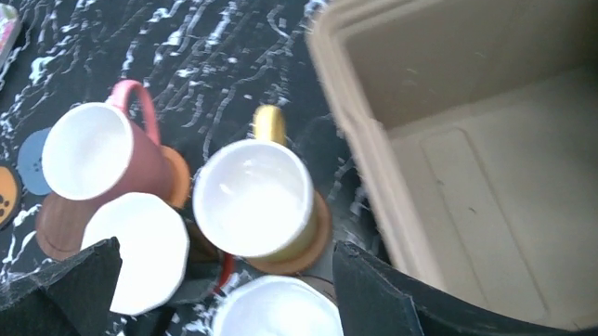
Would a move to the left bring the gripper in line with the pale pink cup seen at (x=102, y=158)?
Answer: yes
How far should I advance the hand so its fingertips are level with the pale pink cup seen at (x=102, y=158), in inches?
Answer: roughly 5.9in
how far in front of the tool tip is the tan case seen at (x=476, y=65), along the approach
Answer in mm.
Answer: roughly 171mm
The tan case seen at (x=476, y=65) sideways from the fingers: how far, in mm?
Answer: 175mm right
